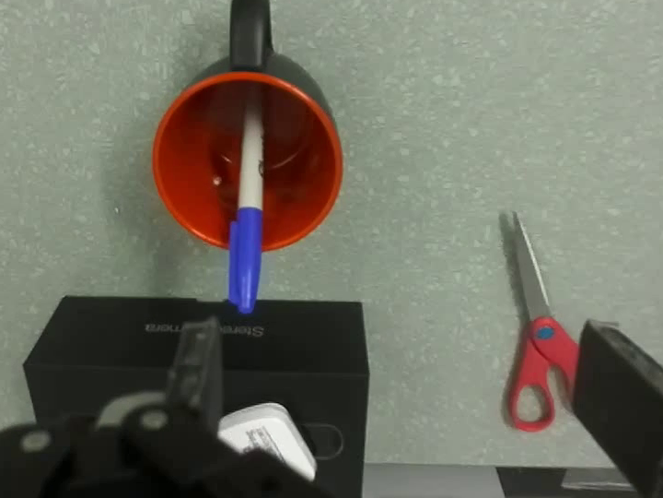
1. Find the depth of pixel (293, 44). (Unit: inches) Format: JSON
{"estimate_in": 14.6}
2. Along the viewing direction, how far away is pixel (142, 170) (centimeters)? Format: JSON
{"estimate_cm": 40.2}
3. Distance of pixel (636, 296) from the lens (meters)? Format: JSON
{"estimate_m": 0.444}
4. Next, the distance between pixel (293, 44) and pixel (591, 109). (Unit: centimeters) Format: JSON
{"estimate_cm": 16.7}
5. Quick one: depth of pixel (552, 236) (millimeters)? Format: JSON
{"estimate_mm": 424}
